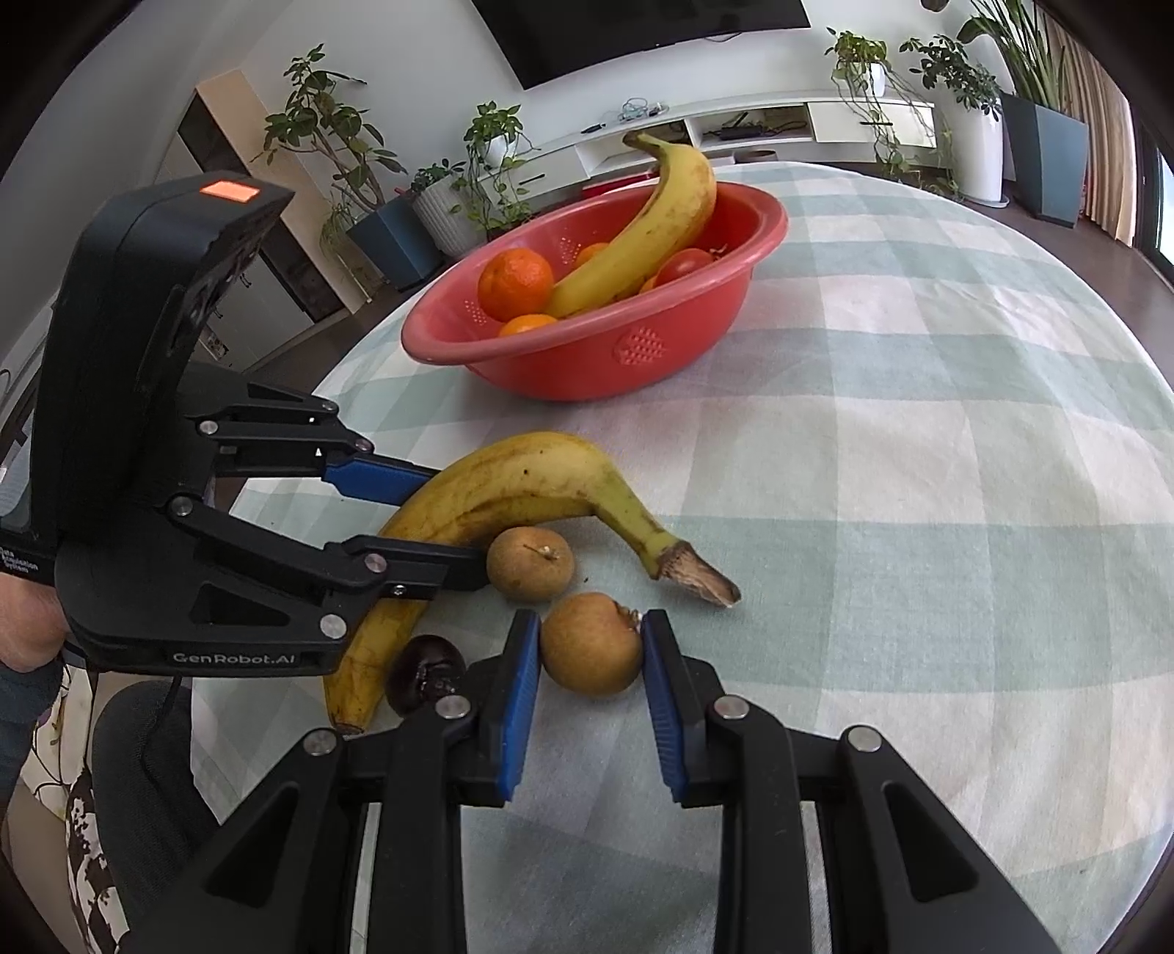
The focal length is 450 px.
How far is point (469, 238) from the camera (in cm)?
194.2
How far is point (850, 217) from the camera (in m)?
0.23
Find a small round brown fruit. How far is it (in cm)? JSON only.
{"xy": [591, 643], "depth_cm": 10.6}
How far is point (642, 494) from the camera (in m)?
0.16
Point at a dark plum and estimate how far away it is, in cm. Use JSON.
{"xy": [426, 676], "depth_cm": 12.7}
